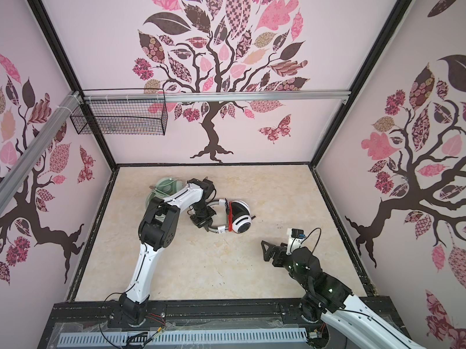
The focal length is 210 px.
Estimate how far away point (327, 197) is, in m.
1.150
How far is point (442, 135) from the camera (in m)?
0.602
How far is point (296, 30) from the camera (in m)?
0.766
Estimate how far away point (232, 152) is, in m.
1.236
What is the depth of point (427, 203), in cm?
64.4
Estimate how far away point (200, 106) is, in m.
1.001
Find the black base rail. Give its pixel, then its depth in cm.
(74, 315), 76.8 cm
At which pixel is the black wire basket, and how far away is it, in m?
(150, 117), 0.810 m
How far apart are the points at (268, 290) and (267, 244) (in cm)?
20.5
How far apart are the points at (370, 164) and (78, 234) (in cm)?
127.8
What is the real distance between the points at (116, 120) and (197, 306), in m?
0.925
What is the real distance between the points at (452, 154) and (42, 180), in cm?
125.4
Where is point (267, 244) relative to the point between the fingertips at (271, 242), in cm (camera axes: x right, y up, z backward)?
-3.6, 1.4, 6.9
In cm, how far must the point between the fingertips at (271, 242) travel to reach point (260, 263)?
12.0
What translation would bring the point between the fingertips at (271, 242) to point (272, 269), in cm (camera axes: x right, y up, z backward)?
1.7, -11.9, -4.2
